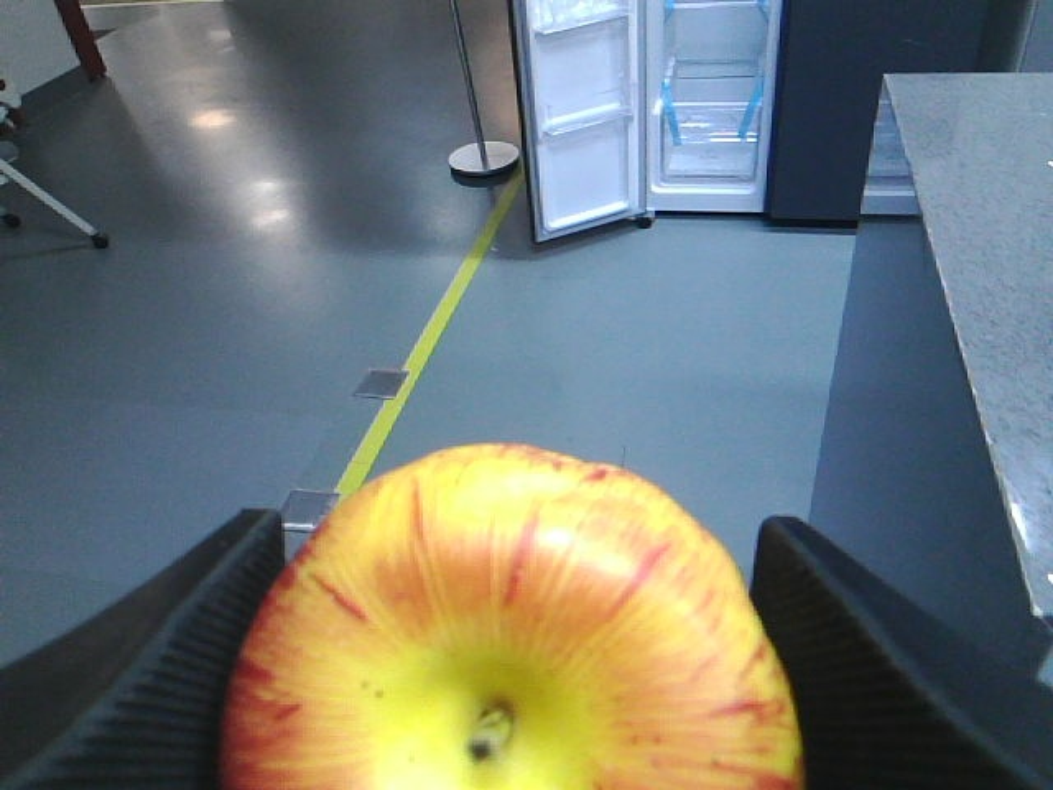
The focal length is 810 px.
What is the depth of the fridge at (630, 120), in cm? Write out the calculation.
Physical span ≈ 74.9 cm
Edge pixels: (522, 120), (770, 120)
Span in pixels = 770 - 522 = 248 px
Depth = focal length · physical span / span in pixels = 810 · 74.9 / 248 = 244.6 cm
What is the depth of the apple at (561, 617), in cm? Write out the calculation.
Physical span ≈ 5.9 cm
Edge pixels: (257, 617), (756, 617)
Span in pixels = 756 - 257 = 499 px
Depth = focal length · physical span / span in pixels = 810 · 5.9 / 499 = 9.6 cm
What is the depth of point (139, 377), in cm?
225.4
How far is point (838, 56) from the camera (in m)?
2.174
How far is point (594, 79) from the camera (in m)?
2.264
